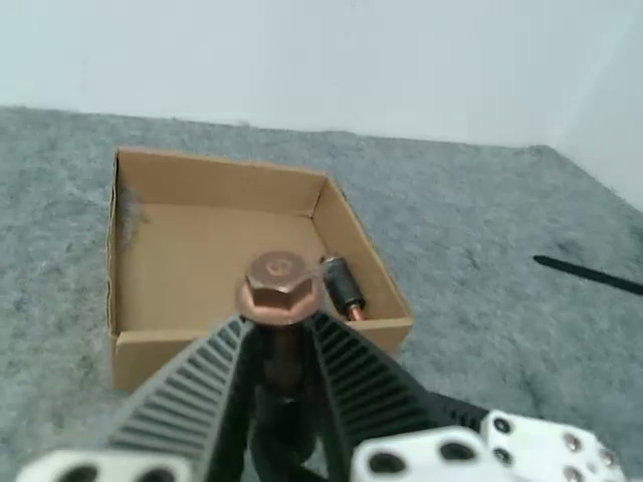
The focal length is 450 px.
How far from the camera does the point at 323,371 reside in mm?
97

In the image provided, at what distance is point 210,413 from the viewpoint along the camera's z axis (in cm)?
8.5

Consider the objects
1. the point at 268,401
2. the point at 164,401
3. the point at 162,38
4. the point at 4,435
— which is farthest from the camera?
the point at 162,38

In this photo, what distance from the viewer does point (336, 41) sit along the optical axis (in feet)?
1.502

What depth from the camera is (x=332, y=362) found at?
100 millimetres

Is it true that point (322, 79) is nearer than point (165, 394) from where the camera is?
No

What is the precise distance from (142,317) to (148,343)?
0.227 ft

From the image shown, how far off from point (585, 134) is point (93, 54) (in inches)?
27.50

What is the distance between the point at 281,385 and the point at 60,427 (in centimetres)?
11.4

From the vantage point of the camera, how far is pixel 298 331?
0.115 meters

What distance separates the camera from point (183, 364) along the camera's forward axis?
10.0cm

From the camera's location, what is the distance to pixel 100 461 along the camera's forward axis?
0.224ft

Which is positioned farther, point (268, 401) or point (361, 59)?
point (361, 59)

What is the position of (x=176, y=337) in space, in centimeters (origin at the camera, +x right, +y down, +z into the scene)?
(-6.0, 3.8, 18.7)

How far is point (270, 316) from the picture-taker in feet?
0.366

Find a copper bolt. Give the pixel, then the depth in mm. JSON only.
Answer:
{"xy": [279, 287], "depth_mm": 109}

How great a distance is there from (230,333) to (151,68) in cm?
36.5

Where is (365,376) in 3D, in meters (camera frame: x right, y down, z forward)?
(0.009, 0.027, 0.093)
